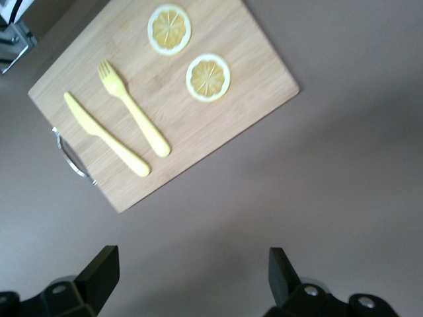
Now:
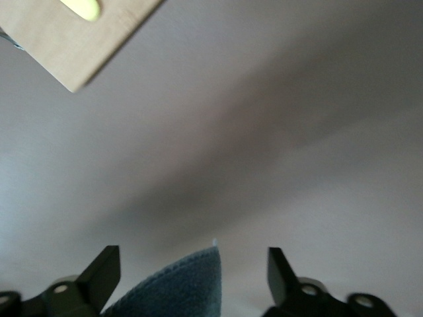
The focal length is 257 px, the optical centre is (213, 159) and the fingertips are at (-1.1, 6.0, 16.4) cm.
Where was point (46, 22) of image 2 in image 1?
[117, 173]
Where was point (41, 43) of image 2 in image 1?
[109, 183]
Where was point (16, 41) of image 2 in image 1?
[95, 180]
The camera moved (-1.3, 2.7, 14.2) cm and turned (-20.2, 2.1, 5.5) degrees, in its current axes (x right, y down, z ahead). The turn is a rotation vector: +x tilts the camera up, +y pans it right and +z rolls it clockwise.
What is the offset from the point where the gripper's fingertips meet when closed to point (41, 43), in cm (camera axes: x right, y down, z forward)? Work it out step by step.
Same point in image 1: (109, 183)
Lens distortion: small
Without the rotation = (109, 183) rotated by (20.2, -2.1, -5.5) degrees = (94, 102)
Parallax in y = 102 - 43 = 59 px
Pixels from centre = 102 - 159 = -57 px
Depth = (focal length * move down - pixels from centre * move ahead) / parallax = (257 * 2.7 - (-57) * 14.2) / 59 = (693.9 - (-809.4)) / 59 = 1503.3 / 59 = 25.5 cm
Right of the camera ≈ -17.3 cm
Down from the camera ≈ -11.7 cm
Offset = (right, down, depth) - fingertips = (-17.3, -11.7, 25.5) - (-1.1, 6.0, 16.4) = (-16.2, -17.7, 9.1) cm
Between the fingers? no
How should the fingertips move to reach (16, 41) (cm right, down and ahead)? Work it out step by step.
Same point in image 1: (95, 180)
Lens distortion: small
Without the rotation = (95, 180) rotated by (20.2, -2.1, -5.5) degrees = (78, 100)
Parallax in x = 78 - 16 = 62 px
Pixels from centre = 78 - 213 = -135 px
Depth = (focal length * move right - pixels from centre * move ahead) / parallax = (257 * (-1.3) - (-135) * 14.2) / 62 = (-334.1 - (-1917)) / 62 = 1582.9 / 62 = 25.5 cm
Right of the camera ≈ -19.7 cm
Down from the camera ≈ -11.9 cm
Offset = (right, down, depth) - fingertips = (-19.7, -11.9, 25.5) - (-1.1, 6.0, 16.4) = (-18.6, -17.9, 9.1) cm
Between the fingers? no
